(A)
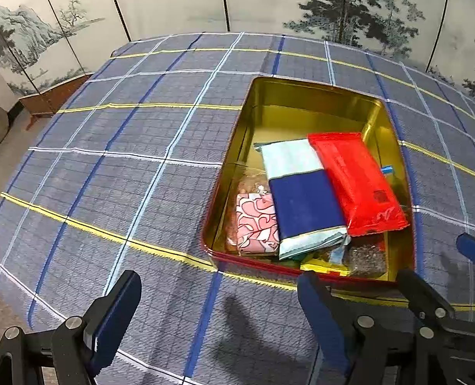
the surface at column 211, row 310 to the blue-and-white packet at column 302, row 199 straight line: 12.0 cm
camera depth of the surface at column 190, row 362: 16.0 cm
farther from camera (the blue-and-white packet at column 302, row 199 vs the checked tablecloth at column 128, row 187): The checked tablecloth
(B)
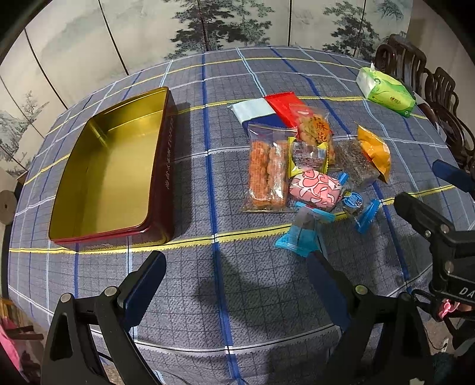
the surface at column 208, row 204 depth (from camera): 19.2 cm
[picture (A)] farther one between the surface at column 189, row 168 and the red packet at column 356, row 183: The surface at column 189, row 168
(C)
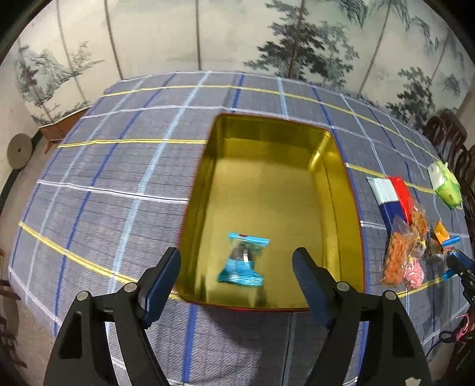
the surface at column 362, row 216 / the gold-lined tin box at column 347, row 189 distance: 6.8 cm
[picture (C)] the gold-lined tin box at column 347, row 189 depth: 19.0 cm
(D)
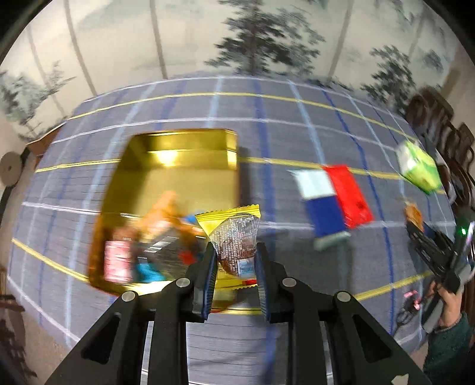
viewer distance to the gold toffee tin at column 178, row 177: 27.0 cm
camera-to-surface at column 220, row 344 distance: 16.3 cm
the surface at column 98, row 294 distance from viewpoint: 17.8 cm
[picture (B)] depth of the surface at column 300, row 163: 17.5 cm
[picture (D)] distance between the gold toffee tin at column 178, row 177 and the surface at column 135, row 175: 7.8 cm
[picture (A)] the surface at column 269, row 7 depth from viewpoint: 77.4 cm
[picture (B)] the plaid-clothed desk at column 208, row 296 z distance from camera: 14.8 cm
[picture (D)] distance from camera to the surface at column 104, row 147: 30.7 cm
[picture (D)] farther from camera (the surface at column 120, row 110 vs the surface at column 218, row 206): The surface at column 120, row 110
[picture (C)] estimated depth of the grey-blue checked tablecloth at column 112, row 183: 23.0 cm
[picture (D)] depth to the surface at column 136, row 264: 17.9 cm
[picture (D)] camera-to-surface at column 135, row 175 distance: 26.9 cm
